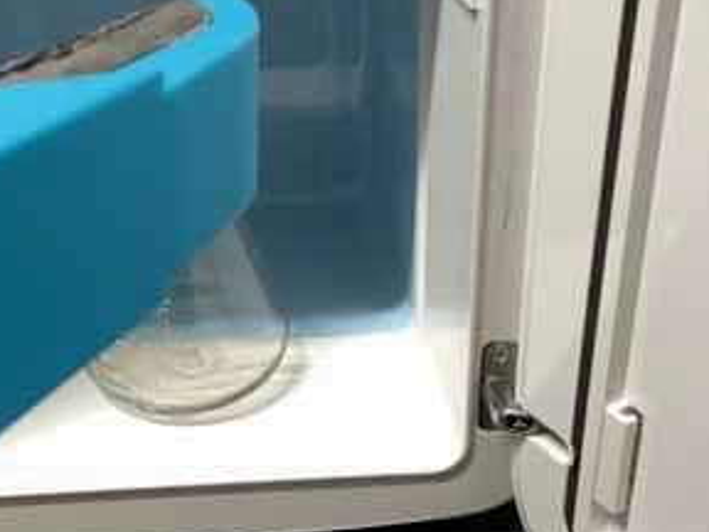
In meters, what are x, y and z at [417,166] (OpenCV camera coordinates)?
(0.023, -0.037, 0.405)

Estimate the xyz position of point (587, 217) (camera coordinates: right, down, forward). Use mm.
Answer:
(61, -13, 297)

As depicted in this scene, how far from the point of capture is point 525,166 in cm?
31.6

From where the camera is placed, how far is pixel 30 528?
356 mm

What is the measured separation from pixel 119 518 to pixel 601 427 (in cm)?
16.0

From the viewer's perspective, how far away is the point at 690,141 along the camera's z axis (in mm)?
265

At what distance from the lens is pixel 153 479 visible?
1.180 ft

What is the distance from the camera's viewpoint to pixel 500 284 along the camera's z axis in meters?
0.338

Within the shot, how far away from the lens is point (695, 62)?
0.843 ft

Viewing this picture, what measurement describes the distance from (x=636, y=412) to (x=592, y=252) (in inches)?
1.78

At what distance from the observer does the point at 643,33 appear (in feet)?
0.865

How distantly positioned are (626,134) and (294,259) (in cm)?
21.2

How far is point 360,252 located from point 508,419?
0.141 meters

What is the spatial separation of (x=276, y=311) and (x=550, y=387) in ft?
0.469

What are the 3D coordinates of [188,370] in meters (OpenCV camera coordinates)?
(-0.063, 0.040, 0.405)

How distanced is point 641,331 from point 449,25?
0.114m

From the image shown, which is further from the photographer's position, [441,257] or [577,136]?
[441,257]

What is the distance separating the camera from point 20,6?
1.253ft

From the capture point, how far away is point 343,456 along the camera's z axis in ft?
1.232
